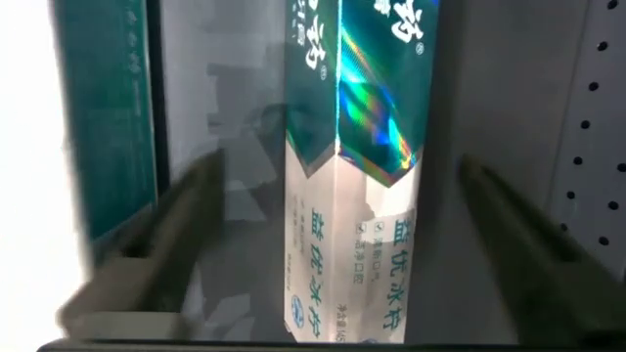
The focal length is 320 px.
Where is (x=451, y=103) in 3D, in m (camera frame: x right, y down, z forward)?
(0.084, -0.044, 0.193)

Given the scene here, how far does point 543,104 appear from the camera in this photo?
0.684 ft

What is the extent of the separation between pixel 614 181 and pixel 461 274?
10.8cm

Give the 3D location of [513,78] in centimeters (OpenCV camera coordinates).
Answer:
(12.6, -6.1, 19.9)

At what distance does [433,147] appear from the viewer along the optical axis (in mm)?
192

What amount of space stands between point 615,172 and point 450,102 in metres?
0.111

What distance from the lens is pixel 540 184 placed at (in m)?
0.214

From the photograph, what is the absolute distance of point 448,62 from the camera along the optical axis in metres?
0.182

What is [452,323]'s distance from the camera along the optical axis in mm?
222

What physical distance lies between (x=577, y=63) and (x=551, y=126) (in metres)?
0.042

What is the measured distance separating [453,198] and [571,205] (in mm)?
86

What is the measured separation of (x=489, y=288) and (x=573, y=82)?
0.149m

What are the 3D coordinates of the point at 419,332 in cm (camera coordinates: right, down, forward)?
(7.4, 10.9, 22.0)

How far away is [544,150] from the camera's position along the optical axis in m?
0.212

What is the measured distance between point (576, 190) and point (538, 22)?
0.111m

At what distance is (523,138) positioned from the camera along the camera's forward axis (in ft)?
0.675

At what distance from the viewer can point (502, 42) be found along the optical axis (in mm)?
193

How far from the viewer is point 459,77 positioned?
0.187 m
